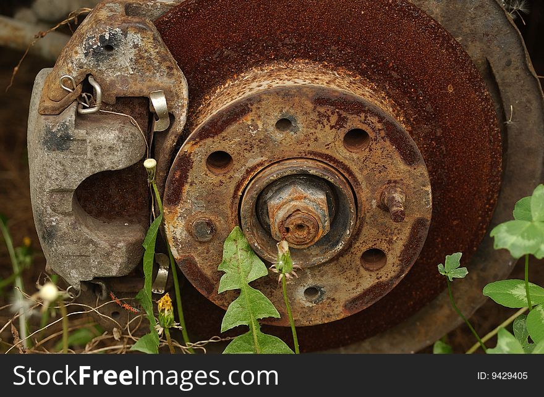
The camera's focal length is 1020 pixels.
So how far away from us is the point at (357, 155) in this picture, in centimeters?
approximately 55.1 cm
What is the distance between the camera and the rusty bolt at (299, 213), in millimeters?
approximately 539 mm
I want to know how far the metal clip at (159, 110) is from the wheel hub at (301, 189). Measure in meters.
approximately 0.090 m
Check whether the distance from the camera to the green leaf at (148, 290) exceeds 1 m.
no
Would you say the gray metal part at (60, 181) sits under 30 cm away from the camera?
no
